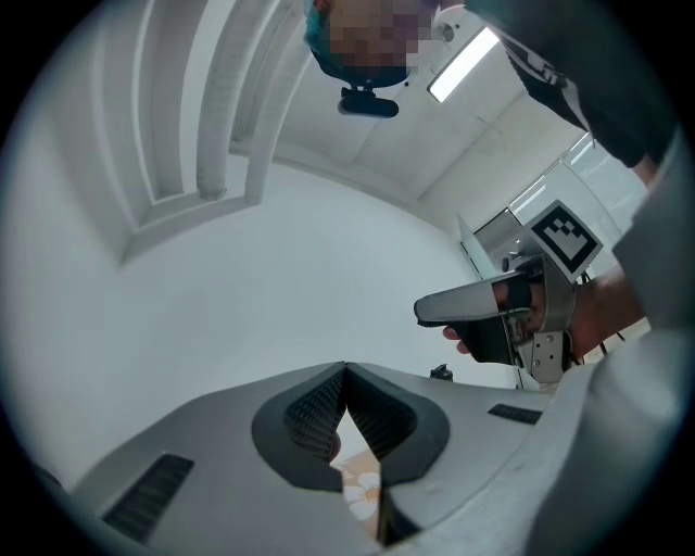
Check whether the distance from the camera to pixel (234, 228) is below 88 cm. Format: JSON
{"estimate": true}
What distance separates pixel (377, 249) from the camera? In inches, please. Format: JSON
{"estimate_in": 39.7}
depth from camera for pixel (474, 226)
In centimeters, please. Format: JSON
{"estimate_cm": 216.4}
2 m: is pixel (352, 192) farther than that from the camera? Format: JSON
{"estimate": false}
